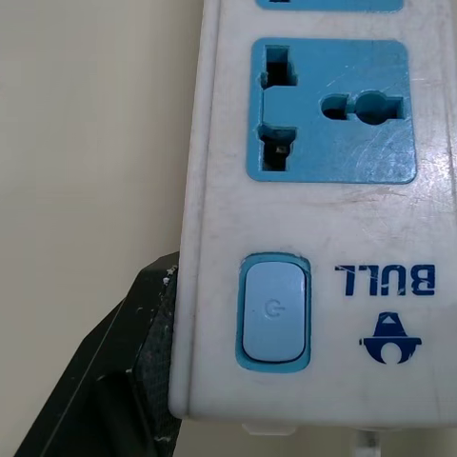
If this photo were printed on thin paper and viewed from the printed side, on which side would the power strip be: right or left? Return JSON.
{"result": "right"}
If the frame stays fixed, which way must the picture move to put the power strip in the centre, left or right? Return JSON.
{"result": "left"}
